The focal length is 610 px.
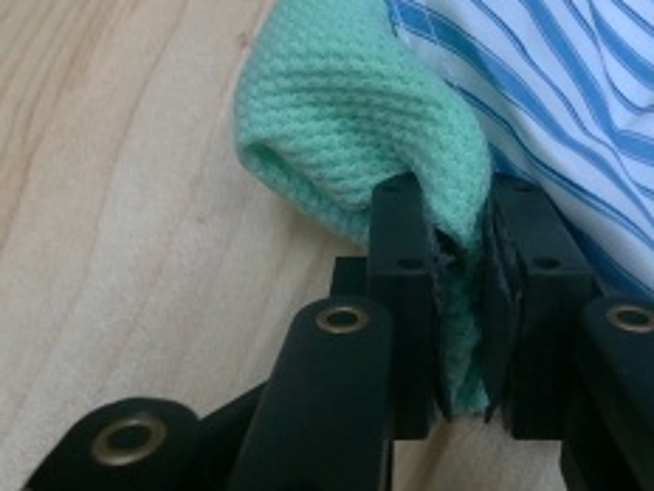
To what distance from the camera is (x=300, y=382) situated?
6.5cm

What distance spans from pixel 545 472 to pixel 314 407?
60 mm

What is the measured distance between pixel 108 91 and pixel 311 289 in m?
0.060

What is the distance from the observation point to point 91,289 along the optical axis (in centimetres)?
11.8

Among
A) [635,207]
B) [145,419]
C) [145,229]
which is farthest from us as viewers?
[145,229]

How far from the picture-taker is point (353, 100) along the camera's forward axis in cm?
9.6

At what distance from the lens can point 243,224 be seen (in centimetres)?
12.0

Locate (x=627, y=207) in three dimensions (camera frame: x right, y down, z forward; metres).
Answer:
(0.048, -0.006, 0.092)

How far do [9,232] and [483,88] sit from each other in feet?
0.299

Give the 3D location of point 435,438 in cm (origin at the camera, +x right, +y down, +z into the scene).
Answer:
(1.9, 3.3, 10.4)

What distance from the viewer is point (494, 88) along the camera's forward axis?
3.88 inches

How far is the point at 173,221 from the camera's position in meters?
0.121

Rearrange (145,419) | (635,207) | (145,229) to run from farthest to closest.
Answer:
(145,229)
(635,207)
(145,419)

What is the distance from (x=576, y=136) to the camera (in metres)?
0.098

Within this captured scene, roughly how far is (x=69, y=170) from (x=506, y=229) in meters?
0.087

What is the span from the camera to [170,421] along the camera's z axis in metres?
0.063

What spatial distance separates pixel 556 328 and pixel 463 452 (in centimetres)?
3.8

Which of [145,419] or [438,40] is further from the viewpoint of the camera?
[438,40]

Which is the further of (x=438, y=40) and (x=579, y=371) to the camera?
(x=438, y=40)

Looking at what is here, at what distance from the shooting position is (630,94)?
0.360ft

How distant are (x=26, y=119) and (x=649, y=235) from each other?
0.120 m

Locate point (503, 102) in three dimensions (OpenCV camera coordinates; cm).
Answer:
(2.9, -2.4, 9.8)

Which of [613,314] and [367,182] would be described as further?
[367,182]
